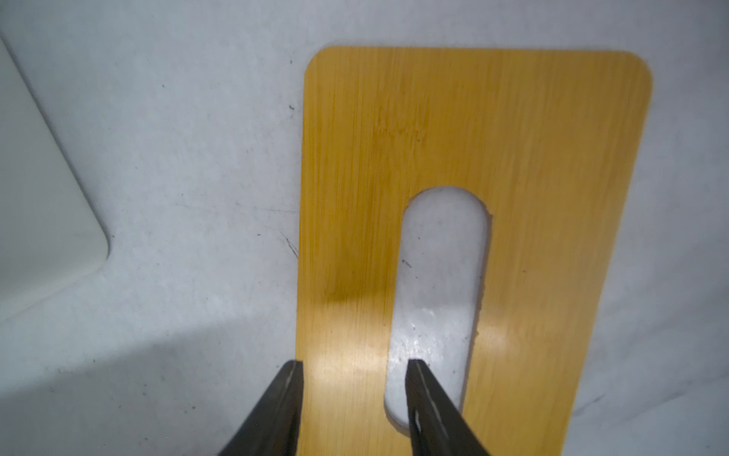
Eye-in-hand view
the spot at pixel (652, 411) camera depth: 11.1 centimetres
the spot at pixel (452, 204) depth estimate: 10.9 centimetres
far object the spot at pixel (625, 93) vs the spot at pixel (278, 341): The spot at pixel (278, 341)
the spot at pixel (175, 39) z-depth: 11.4 centimetres
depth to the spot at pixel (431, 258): 11.4 centimetres
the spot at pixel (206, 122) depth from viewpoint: 11.8 centimetres
